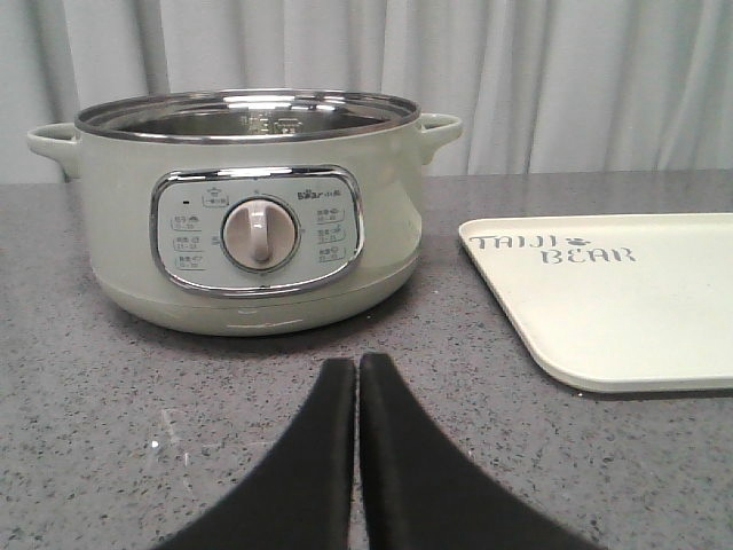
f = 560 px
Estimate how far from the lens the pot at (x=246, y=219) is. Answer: It's 30.8 centimeters away.
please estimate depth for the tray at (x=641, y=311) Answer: 39.6 centimeters.
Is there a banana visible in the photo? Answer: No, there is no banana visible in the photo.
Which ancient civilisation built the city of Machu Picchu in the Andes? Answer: Machu Picchu was built by the Inca civilisation.
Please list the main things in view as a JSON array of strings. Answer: ["electric cooking pot", "cream-coloured board", "speckled surface", "pale curtain-like backdrop", "dark pointed gripper part"]
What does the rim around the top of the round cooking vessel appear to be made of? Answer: The rim appears to be made of shiny metal.
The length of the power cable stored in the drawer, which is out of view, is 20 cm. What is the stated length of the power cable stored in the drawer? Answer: 20 cm
